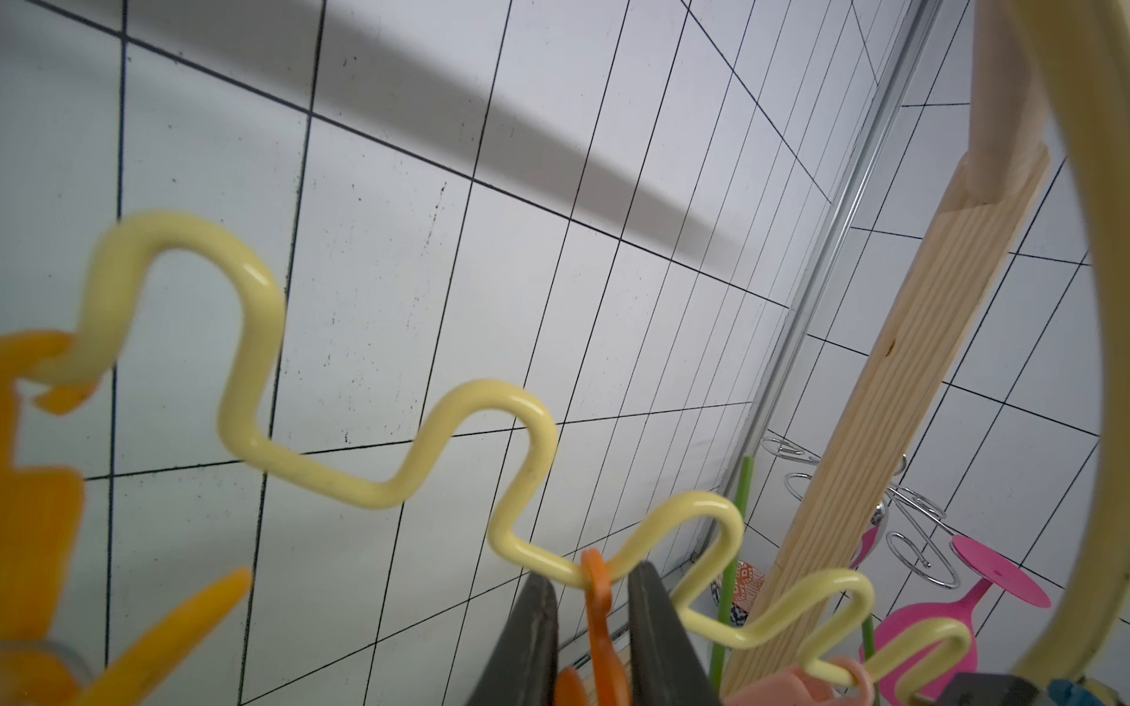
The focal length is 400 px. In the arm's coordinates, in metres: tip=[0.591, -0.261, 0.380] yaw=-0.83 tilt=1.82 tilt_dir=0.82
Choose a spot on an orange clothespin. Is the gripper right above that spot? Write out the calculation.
Orange clothespin: at (601, 616)
Going straight down, the gripper lands at: (584, 578)
Gap right in the image: about 0.003 m
Gap up in the image: about -0.010 m
Image right, in the arm's axes = (cos(yaw), sin(yaw)) = (cos(-0.83), sin(-0.83)) = (0.675, -0.738)
Image up, in the arm's axes = (-sin(yaw), cos(yaw)) = (0.738, 0.675)
Move = gap right * image right + gap up * image up = 0.003 * (0.675, -0.738) + (-0.010) * (0.738, 0.675) = (-0.005, -0.009) m
Target = tip + move = (0.591, -0.261) + (-0.005, -0.009) = (0.586, -0.270) m
Distance to move = sqrt((-0.005)^2 + (-0.009)^2) = 0.010 m
Lined up (within 0.02 m)? 0.010 < 0.02, so yes
